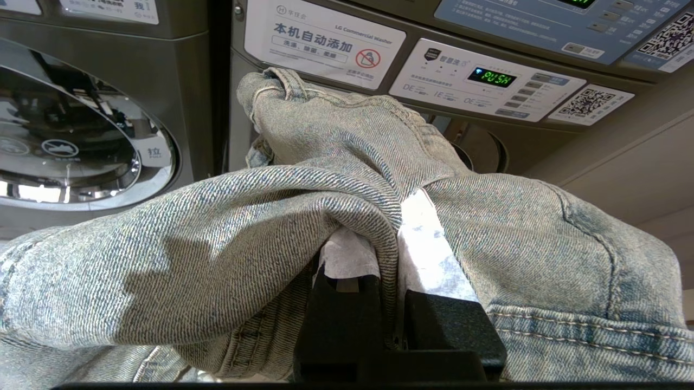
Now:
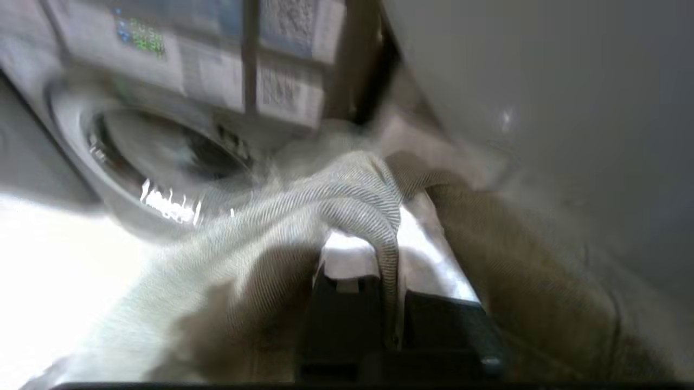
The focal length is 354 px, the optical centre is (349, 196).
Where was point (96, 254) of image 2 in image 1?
out of view
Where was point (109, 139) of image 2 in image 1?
out of view
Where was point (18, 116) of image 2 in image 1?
out of view
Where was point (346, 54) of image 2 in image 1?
out of view
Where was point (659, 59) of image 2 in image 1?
out of view
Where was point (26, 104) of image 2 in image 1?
out of view
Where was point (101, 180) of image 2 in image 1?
out of view
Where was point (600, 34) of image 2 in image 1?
out of view
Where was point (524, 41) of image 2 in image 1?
out of view
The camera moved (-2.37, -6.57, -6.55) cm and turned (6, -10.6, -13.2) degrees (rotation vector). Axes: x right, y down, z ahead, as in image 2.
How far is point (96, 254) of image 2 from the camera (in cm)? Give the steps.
Same point in image 1: out of view, so can't triangulate
Depth ~ 122.6 cm
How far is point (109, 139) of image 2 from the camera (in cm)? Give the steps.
Same point in image 1: out of view, so can't triangulate
Depth ~ 79.6 cm
